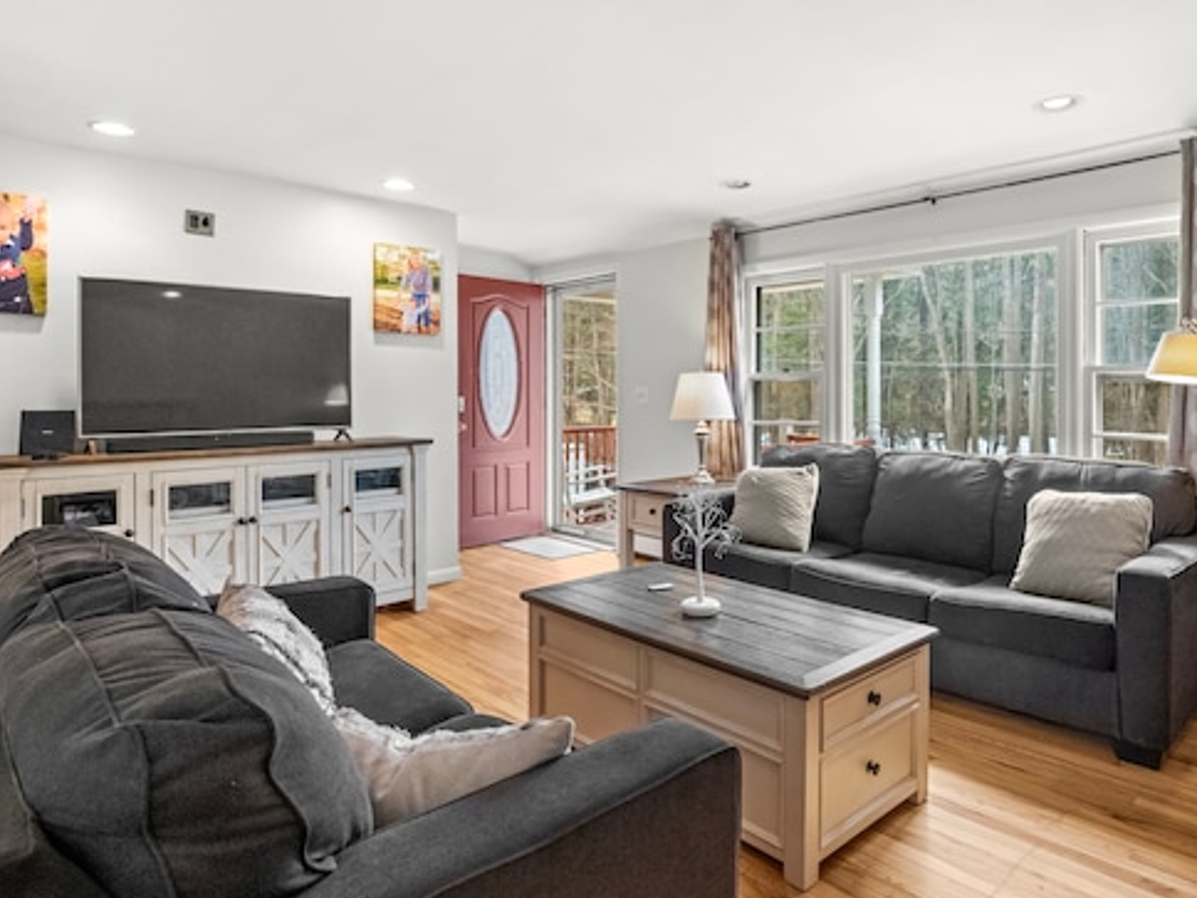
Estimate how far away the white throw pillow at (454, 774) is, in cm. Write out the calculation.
Edge pixels: (336, 727), (575, 737)
Real size ≈ 33.7 cm
Size in the image = sqrt((575 - 336)^2 + (737 - 727)^2) = 239 px
Focal length ≈ 800 px
Distance = focal length * real size / size in the image = 800 * 33.7 / 239 = 112.8 cm
